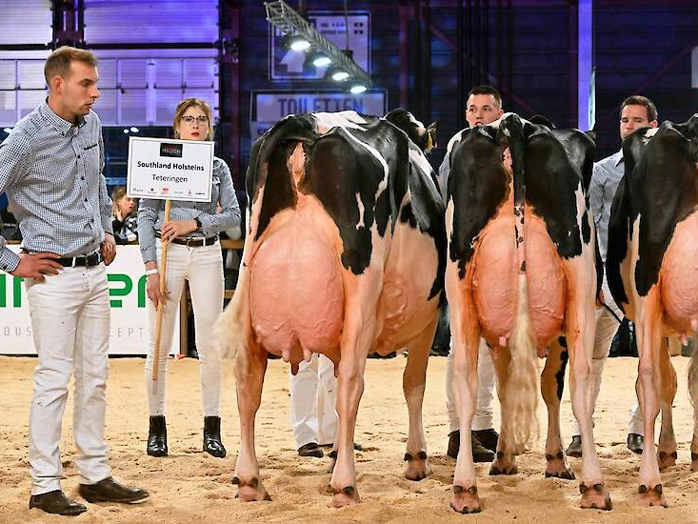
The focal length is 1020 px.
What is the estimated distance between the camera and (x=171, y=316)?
241 inches

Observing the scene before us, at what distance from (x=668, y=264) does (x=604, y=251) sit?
4.35 ft

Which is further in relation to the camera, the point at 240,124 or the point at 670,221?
the point at 240,124

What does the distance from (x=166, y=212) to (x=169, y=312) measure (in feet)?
1.95

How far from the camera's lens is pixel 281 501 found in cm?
475

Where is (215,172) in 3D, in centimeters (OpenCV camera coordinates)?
(-82, -55, 634)

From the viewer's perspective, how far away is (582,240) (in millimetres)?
4667

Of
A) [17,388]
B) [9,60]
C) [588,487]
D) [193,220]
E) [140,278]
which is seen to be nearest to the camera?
[588,487]

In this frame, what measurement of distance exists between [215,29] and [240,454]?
15.9 metres

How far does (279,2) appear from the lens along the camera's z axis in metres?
15.2

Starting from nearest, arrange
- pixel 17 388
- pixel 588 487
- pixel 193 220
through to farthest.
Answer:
pixel 588 487
pixel 193 220
pixel 17 388

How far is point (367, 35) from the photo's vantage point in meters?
20.1

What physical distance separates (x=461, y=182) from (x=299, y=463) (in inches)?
79.6

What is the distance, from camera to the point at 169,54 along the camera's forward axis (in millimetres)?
19534

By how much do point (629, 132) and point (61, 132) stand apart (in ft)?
9.66

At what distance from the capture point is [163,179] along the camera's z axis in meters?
6.02

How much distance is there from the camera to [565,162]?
184 inches

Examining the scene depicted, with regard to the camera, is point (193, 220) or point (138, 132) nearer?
point (193, 220)

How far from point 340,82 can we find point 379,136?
14949 mm

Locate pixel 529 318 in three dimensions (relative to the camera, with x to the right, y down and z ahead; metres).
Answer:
(0.83, 0.26, 4.64)

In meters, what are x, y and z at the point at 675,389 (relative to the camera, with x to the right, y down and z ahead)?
(1.89, 0.74, 5.81)

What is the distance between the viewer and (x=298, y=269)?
181 inches

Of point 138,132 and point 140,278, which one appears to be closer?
point 140,278
